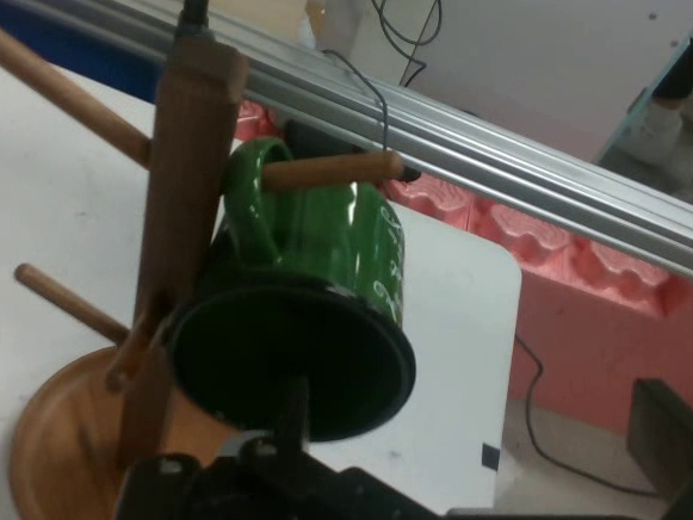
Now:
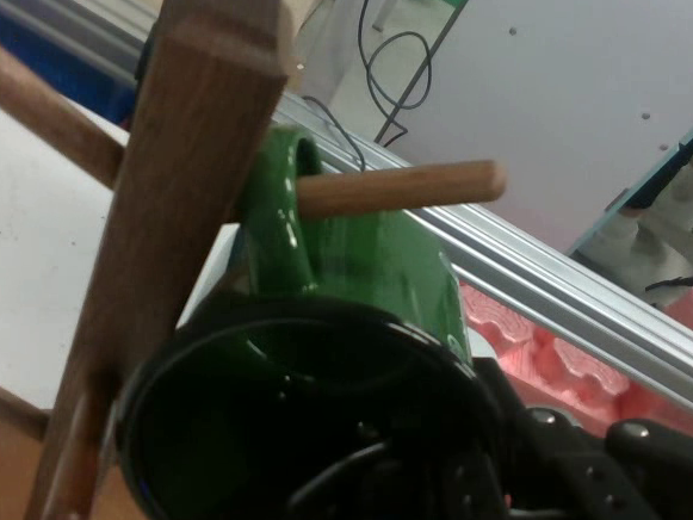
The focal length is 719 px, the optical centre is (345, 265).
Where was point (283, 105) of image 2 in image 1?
[304, 64]
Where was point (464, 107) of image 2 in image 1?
[477, 34]
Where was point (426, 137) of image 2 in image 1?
[445, 68]
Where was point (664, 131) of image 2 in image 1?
[673, 28]
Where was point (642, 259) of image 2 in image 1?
[690, 151]
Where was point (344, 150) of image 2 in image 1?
[365, 95]
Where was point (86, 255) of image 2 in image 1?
hidden
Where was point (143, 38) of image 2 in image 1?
[174, 23]
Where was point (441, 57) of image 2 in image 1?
out of view
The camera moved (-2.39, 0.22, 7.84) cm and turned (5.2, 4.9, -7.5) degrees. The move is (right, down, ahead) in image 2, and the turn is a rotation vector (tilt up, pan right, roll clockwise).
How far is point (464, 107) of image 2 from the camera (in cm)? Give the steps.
Match in image 1: (477, 34)
Lens distortion: small
With the camera's turn undone = (477, 34) rotated by (-5.2, -4.9, 7.5) degrees = (436, 121)
Shift in x = 436 - 464 = -28 px
Pixels from centre = 436 - 345 = 91 px
Depth = (focal length · move right - pixels from centre · move ahead) / shift = (719 · (-2.39) - 91 · 7.84) / (-28) = (-1718.41 - 713.44) / (-28) = -2431.85 / (-28) = 86.9 cm
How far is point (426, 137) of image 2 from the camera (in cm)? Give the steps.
Match in image 1: (445, 68)
Lens distortion: small
With the camera's turn undone = (445, 68) rotated by (-5.2, -4.9, 7.5) degrees = (402, 148)
Shift in x = 402 - 426 = -24 px
Pixels from centre = 402 - 345 = 57 px
Depth = (focal length · move right - pixels from centre · move ahead) / shift = (719 · (-2.39) - 57 · 7.84) / (-24) = (-1718.41 - 446.88) / (-24) = -2165.29 / (-24) = 90.2 cm
